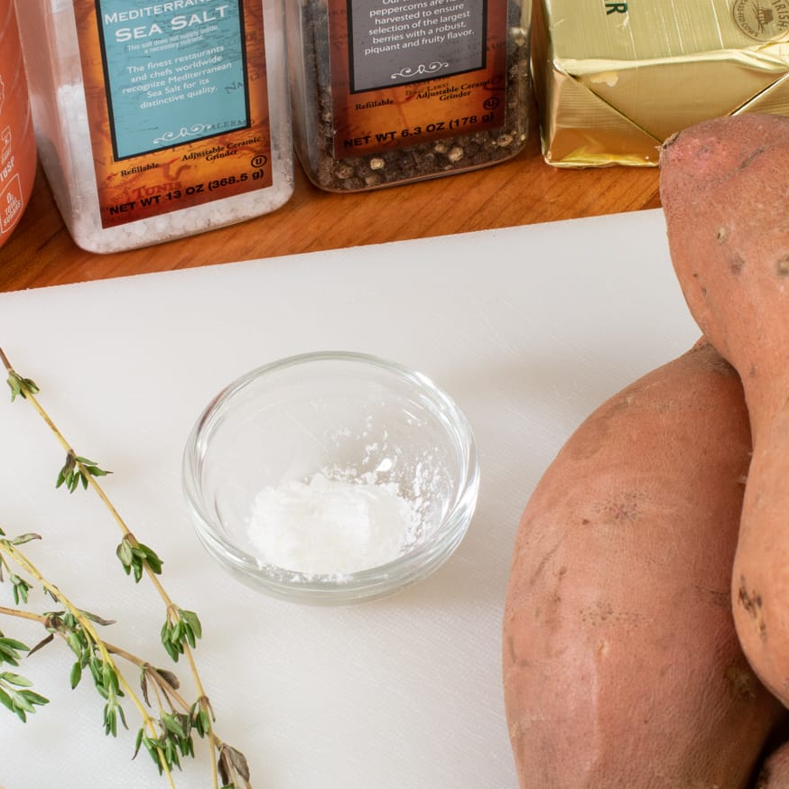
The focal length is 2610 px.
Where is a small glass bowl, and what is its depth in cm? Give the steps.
Position in the image: (331, 445)
Edge pixels: (184, 465), (476, 462)
Span in pixels = sqrt((476 - 184)^2 + (465 - 462)^2) = 292 px
Actual span: about 7.1 cm
Depth = focal length * actual span / span in pixels = 2610 * 7.1 / 292 = 63.5 cm
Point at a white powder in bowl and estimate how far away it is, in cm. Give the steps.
Position in the image: (329, 525)
Edge pixels: (245, 527), (419, 522)
Span in pixels = sqrt((419 - 245)^2 + (527 - 522)^2) = 174 px
Actual span: about 4.1 cm
Depth = focal length * actual span / span in pixels = 2610 * 4.1 / 174 = 61.5 cm
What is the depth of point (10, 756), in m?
0.59
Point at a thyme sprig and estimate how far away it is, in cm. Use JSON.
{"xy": [91, 661], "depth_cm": 58.3}
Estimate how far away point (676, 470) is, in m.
0.55
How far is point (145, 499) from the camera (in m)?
0.63
